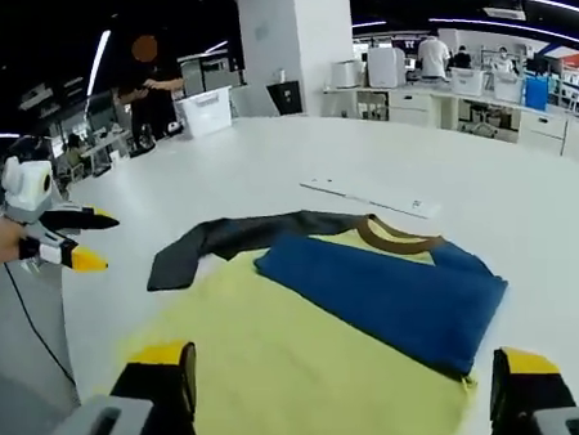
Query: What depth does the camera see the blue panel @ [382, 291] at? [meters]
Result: 0.287 metres.
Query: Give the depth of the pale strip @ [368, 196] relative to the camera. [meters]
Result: 0.495 metres.
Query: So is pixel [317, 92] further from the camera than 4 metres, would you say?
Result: No.
